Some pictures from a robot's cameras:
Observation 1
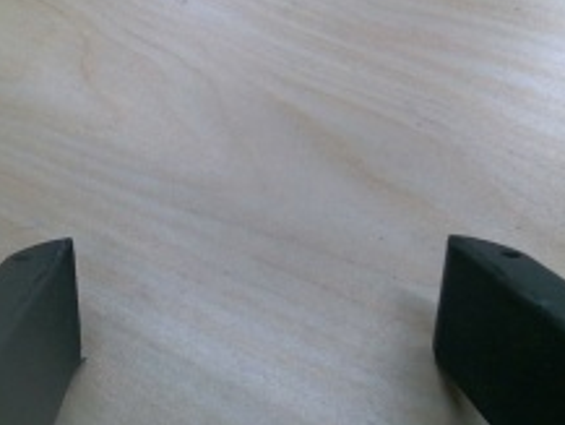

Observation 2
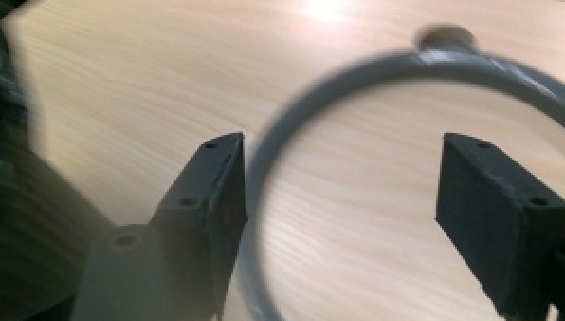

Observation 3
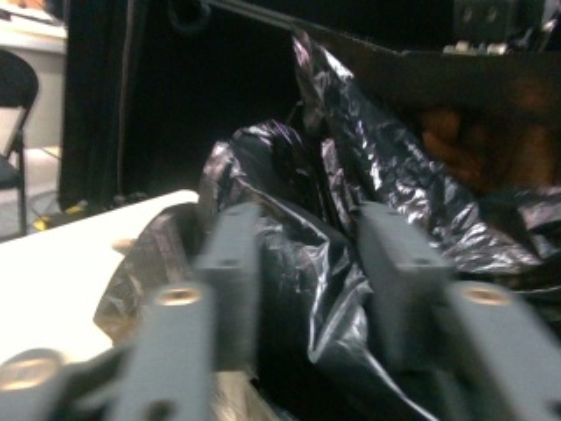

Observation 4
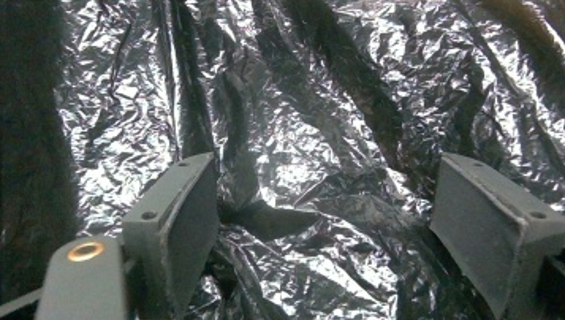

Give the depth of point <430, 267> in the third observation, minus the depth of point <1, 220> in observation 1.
-1.6 inches
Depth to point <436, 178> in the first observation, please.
5.2 inches
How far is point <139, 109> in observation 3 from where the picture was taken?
60.0 inches
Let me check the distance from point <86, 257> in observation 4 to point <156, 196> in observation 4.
0.8 inches
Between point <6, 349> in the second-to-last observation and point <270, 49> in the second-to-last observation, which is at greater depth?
point <270, 49> in the second-to-last observation
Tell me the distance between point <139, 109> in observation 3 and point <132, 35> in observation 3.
11.2 inches
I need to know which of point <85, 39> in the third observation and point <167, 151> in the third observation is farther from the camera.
point <167, 151> in the third observation
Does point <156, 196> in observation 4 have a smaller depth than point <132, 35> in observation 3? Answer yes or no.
yes
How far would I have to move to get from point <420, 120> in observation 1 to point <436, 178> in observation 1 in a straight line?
0.7 inches
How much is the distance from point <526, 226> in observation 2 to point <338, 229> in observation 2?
8.3 inches
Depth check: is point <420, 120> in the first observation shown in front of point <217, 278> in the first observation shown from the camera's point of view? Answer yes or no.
no
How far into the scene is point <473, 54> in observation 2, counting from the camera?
12.2 inches
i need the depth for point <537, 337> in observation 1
2.9 inches
